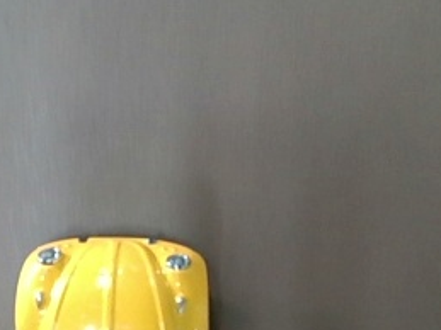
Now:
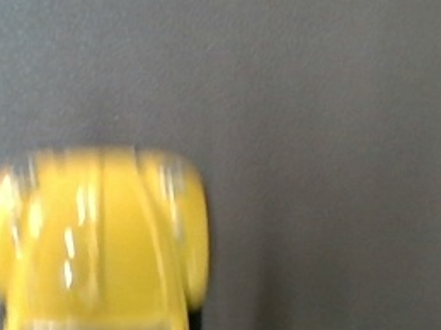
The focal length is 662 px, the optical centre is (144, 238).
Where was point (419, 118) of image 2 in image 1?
out of view
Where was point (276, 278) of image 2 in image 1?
out of view
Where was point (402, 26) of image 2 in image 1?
out of view
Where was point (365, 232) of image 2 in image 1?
out of view
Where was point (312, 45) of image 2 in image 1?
out of view
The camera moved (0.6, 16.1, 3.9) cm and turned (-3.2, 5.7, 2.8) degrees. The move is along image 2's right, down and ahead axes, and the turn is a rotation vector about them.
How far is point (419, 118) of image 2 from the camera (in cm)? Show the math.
In image 1: out of view, so can't triangulate
Depth ≈ 15.1 cm
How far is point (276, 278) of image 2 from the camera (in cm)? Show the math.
In image 1: out of view, so can't triangulate
Depth ≈ 15.5 cm
